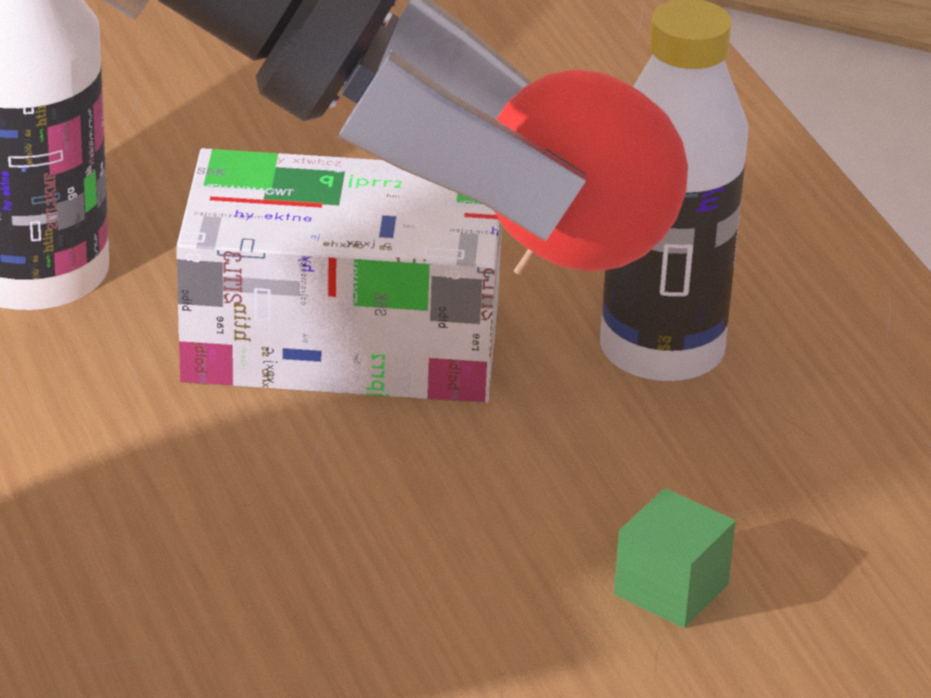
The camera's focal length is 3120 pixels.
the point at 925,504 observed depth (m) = 1.19
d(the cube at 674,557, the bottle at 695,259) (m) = 0.15
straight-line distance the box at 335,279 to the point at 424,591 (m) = 0.13
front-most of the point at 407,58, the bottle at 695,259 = point at 407,58
